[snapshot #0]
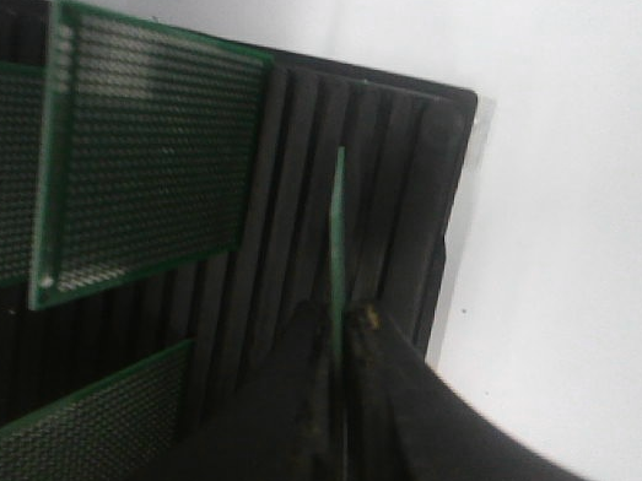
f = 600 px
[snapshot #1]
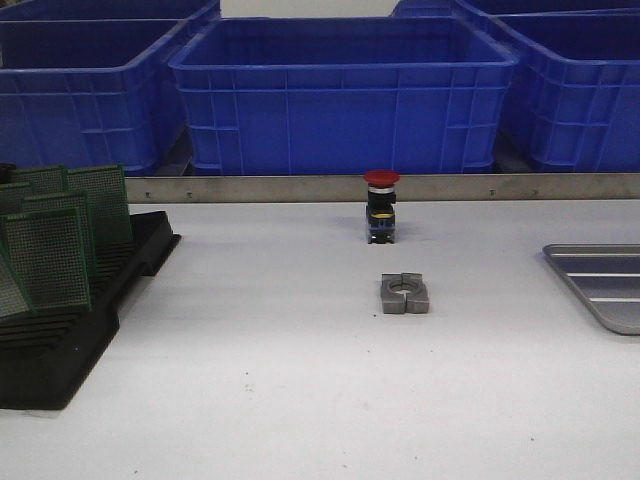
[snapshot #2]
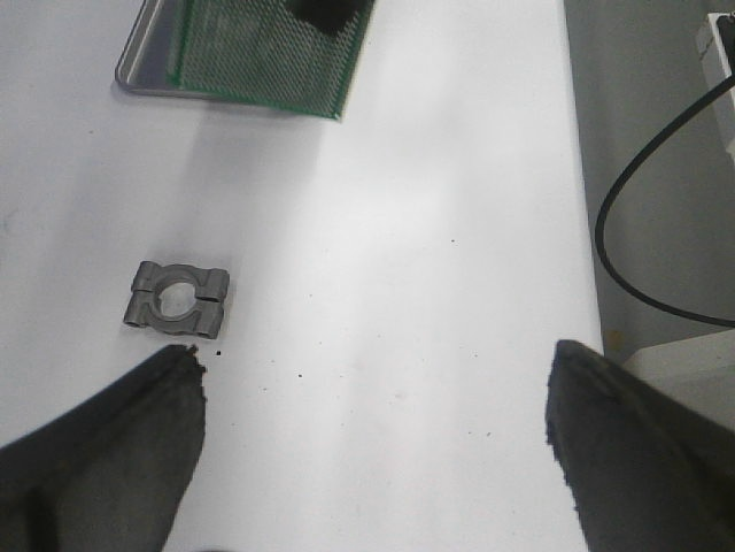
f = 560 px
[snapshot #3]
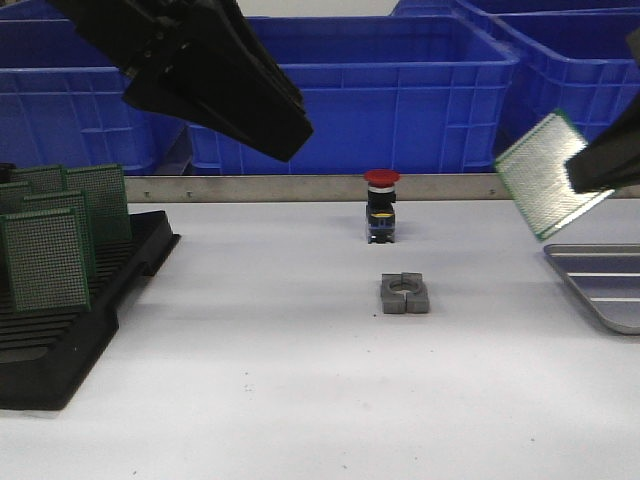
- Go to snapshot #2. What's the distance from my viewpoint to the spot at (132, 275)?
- 34.4 cm.
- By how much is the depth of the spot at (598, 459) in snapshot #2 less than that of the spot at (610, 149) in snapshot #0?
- 11.9 cm.
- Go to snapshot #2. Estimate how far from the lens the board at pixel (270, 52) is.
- 24.6 cm.
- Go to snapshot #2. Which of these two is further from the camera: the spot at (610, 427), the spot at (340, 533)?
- The spot at (340, 533).
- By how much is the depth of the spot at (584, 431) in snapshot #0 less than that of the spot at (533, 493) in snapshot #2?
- 5.8 cm.
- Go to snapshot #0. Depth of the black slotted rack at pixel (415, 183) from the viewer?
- 18.3 cm.
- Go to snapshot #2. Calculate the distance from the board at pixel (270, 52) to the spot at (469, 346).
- 18.7 cm.
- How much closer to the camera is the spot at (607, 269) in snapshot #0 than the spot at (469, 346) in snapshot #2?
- 10.4 cm.
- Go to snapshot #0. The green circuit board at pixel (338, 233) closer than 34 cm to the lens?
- Yes.
